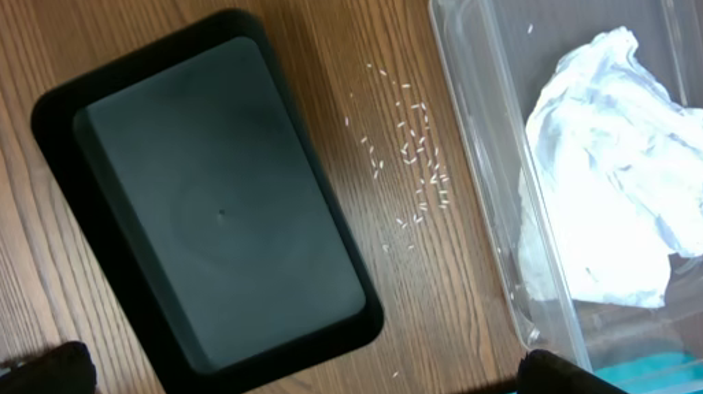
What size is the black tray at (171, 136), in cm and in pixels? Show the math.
True size ≈ 28.8 cm
Opposite edges: (135, 51), (276, 378)
Size in the image = √((276 - 135)² + (378 - 51)²) = 356 px
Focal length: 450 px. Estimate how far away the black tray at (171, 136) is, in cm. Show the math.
Distance = focal length × true size / size in the image = 450 × 28.8 / 356 = 36.4 cm
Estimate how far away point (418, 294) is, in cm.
38.1
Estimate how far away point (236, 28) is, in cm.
34.4
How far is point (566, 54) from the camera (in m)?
0.348
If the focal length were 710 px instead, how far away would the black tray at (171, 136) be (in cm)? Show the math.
Distance = focal length × true size / size in the image = 710 × 28.8 / 356 = 57.4 cm
